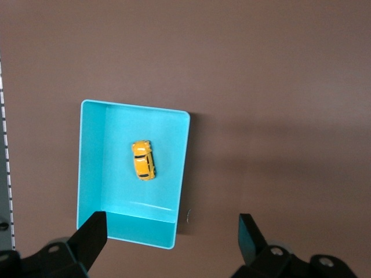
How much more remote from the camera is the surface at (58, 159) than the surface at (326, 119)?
The gap is 9.0 centimetres.

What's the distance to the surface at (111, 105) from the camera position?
The depth is 58.8 centimetres.

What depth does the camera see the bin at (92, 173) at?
The camera is 57.9 centimetres from the bin at (92, 173).

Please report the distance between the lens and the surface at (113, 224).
It's 58.9 centimetres away.

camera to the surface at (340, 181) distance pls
Looks like 55.7 centimetres.

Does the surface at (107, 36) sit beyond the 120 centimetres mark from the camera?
No.

